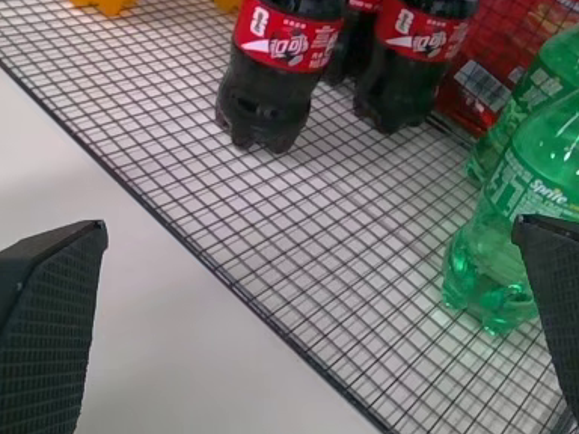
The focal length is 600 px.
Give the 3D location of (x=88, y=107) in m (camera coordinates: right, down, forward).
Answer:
(-0.127, -0.069, 0.367)

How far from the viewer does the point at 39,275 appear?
0.075 m

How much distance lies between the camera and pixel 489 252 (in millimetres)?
303

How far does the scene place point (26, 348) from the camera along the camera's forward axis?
6.9 centimetres

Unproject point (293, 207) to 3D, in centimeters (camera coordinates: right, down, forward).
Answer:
(0.3, -0.6, 36.4)

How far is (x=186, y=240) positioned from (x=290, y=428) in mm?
112

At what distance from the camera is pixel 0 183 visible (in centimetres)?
30.0

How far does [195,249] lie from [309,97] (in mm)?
127

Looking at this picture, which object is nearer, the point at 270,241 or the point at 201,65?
the point at 270,241

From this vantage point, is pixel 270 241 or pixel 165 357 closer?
pixel 165 357

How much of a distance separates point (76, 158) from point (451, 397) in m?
0.236

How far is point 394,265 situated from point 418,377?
0.248ft

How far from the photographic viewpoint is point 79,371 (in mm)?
87

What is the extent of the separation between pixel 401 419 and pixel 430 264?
11.5 centimetres

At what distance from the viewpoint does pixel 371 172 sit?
1.372ft

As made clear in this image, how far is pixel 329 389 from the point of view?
10.86 inches

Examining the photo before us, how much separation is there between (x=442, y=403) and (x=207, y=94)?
0.841 ft

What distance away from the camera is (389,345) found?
1.007 feet

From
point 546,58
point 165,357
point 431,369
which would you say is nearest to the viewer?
point 165,357

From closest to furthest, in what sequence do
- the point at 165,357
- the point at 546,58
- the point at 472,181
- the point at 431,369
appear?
the point at 165,357
the point at 431,369
the point at 546,58
the point at 472,181

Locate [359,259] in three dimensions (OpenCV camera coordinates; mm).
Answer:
(41, 25, 348)

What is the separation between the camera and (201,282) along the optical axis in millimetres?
296

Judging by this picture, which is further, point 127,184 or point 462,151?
point 462,151
